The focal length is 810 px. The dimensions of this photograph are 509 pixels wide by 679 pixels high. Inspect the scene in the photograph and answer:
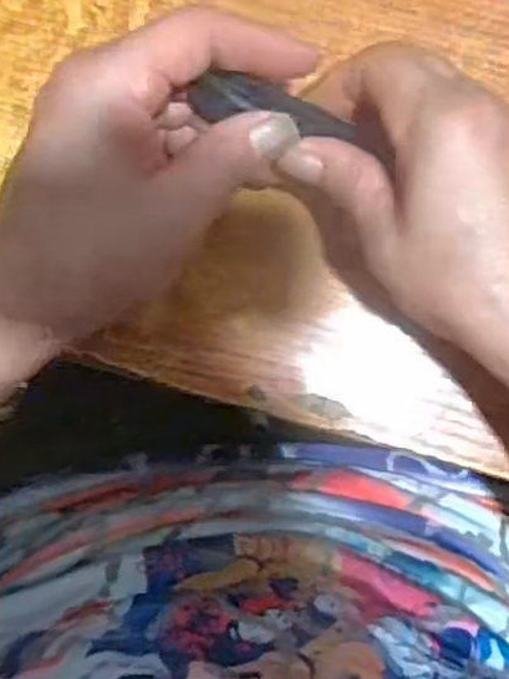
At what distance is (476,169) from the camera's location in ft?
0.81

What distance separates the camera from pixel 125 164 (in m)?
0.26

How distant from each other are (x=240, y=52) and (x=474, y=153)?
0.09 m

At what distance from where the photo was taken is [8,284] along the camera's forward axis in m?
0.26

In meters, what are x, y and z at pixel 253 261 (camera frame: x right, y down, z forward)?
(0.000, -0.034, 0.347)

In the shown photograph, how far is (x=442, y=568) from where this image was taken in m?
0.38

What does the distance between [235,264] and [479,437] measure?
0.13m

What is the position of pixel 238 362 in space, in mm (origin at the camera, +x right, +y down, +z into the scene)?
(-6, 9, 350)

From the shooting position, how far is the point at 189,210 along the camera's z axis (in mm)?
274

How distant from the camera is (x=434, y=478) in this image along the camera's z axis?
42.3cm

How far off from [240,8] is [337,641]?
0.25m

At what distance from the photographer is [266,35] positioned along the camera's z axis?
0.887 feet

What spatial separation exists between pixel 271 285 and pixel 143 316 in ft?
0.18

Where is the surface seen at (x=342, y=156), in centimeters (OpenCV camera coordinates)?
(3.2, -6.7, 28.7)

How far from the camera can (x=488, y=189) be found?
24.8cm

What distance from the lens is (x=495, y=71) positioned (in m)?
0.34
